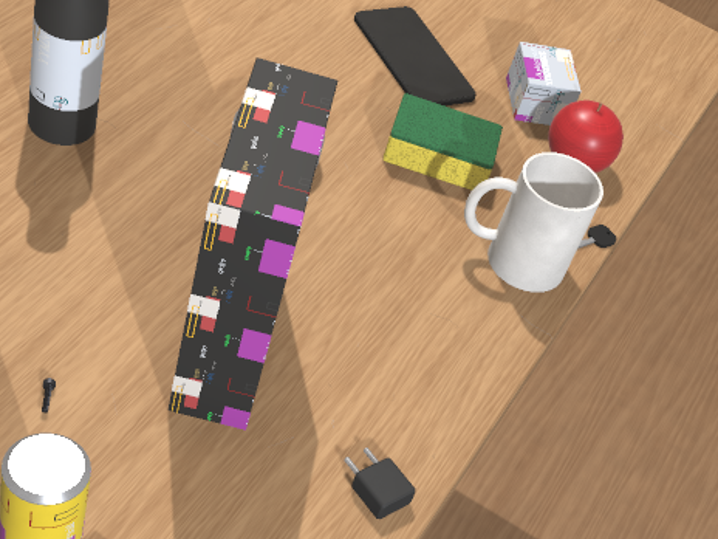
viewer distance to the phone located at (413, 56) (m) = 1.4
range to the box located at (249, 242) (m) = 0.9
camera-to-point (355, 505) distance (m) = 1.0
